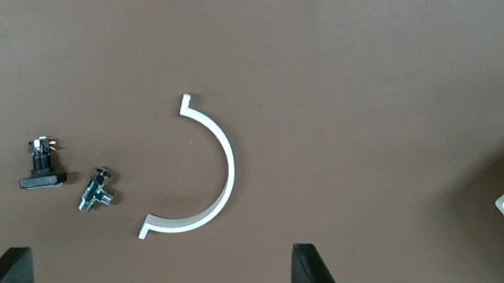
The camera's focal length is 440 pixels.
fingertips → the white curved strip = 17 inches
